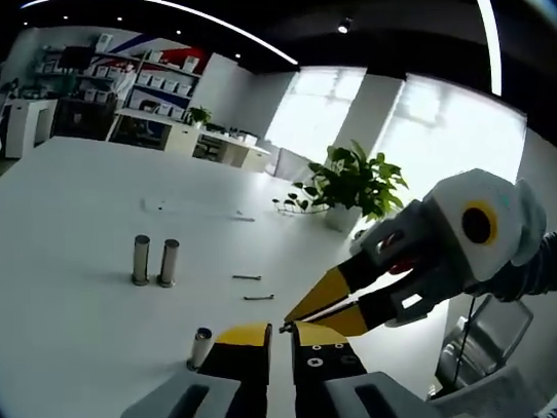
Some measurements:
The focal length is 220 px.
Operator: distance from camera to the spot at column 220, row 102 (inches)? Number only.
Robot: 193
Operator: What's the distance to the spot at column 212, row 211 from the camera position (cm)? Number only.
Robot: 53
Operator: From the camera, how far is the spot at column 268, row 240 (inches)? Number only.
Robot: 20
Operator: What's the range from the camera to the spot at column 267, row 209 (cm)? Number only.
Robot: 73
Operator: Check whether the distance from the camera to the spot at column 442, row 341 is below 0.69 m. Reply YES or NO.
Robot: YES.
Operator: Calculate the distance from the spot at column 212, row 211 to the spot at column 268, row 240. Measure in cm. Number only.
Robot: 16
